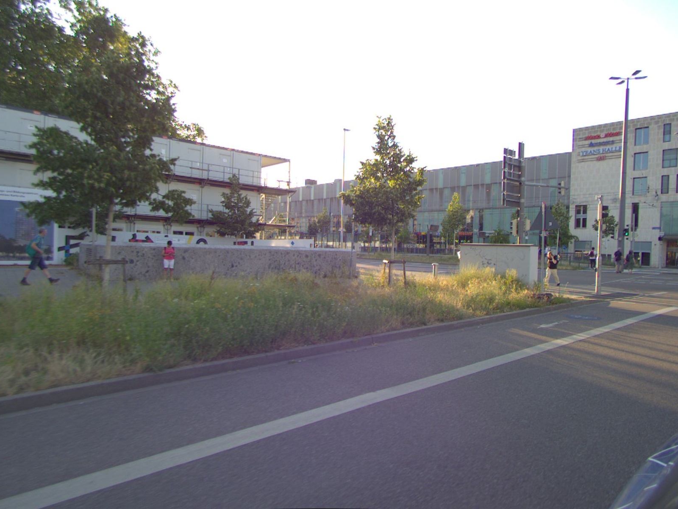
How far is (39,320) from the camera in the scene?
18.1 ft

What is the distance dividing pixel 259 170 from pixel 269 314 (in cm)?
2809

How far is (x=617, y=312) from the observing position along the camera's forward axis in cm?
1068

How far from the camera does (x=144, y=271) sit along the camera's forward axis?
15767 mm

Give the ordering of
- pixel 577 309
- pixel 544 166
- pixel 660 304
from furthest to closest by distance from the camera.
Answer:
1. pixel 544 166
2. pixel 660 304
3. pixel 577 309

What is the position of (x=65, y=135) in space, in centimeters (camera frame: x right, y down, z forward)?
(-571, -239, 856)

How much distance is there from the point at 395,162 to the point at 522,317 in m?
6.82

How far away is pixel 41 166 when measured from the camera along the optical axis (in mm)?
7031

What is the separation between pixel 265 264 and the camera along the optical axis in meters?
19.1

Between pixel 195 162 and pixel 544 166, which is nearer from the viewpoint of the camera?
pixel 195 162

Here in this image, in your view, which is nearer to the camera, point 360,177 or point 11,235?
point 360,177

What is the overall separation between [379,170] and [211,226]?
19.5m

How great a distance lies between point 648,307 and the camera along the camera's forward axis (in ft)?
37.9

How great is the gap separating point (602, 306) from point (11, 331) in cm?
1314

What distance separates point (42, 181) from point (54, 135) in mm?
1776

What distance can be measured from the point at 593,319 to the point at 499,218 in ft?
237

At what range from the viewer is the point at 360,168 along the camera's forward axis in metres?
14.6

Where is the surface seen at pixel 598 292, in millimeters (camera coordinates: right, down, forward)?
(9582, 1368, 15967)

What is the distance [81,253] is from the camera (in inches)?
718

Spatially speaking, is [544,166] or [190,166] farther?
[544,166]

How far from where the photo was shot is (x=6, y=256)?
21.8 m

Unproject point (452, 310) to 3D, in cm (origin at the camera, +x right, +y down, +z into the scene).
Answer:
(244, 116, 914)

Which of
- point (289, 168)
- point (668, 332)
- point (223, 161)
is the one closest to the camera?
point (668, 332)
